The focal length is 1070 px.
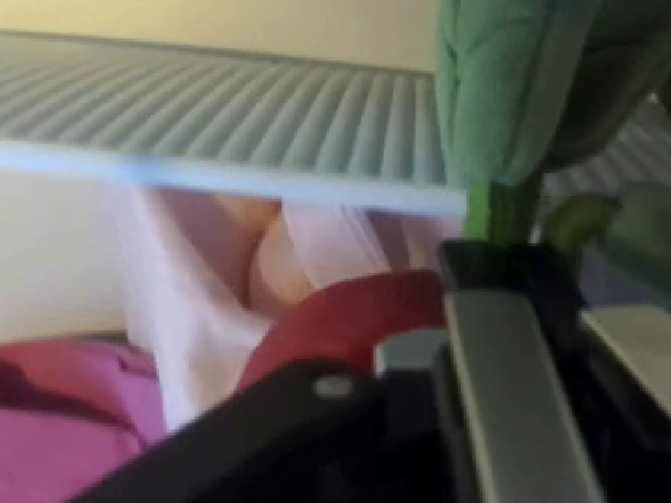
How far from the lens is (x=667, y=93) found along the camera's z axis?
0.314 m

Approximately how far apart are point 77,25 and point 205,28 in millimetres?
43

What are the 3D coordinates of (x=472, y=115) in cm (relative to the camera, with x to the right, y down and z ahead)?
(1.9, -1.9, 14.6)

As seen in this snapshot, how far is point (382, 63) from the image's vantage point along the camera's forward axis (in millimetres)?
337

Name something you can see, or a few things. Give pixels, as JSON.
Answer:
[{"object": "white ribbed box", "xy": [70, 89]}]

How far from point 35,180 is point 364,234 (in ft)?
0.457

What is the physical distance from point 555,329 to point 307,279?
0.145 meters

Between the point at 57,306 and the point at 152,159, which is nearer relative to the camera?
the point at 152,159

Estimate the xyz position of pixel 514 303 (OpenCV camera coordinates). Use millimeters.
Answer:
(23, 6, 137)

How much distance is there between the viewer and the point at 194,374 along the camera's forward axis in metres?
0.275

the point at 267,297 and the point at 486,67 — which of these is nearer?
the point at 486,67

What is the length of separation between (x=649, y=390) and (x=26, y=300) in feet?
0.940

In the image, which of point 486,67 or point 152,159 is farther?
point 152,159

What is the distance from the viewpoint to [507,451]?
102 millimetres

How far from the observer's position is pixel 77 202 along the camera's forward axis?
354 millimetres

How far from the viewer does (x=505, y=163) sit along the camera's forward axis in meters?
0.146

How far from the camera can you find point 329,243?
27.3 cm

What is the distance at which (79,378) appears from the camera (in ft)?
1.160
